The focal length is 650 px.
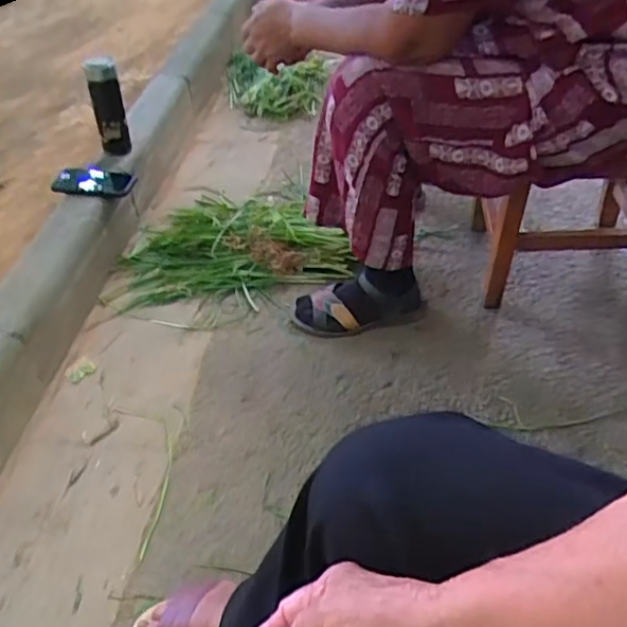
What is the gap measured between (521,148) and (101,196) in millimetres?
855

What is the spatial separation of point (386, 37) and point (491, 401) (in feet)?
1.885

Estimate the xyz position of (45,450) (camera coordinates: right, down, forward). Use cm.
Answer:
(-41.5, 21.2, 100.7)

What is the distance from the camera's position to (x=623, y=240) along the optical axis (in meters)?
1.098

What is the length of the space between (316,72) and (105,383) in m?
1.299

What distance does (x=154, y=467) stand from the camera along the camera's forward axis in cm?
97.8

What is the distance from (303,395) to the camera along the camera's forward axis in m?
1.056

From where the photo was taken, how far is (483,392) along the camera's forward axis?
41.61 inches

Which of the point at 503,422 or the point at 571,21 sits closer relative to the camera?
the point at 571,21

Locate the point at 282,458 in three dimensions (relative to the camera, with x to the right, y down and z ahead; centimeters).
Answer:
(-4.7, 21.6, 97.1)

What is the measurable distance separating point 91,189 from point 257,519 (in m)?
0.791

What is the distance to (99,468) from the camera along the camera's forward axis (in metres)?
0.986

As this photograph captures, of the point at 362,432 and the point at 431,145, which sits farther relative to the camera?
the point at 431,145

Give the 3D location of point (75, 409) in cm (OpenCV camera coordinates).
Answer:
(-39.4, 15.9, 107.9)

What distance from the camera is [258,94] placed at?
6.073 feet

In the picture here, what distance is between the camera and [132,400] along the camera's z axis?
3.553 ft

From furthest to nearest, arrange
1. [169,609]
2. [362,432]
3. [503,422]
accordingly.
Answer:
[503,422] > [169,609] > [362,432]

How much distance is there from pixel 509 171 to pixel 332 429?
0.462 m

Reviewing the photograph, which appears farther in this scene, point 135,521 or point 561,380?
point 561,380

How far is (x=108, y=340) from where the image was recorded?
3.887 ft

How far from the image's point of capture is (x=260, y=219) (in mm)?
1342

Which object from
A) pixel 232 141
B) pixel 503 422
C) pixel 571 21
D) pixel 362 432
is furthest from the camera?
pixel 232 141

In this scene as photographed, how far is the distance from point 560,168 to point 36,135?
1.383 m
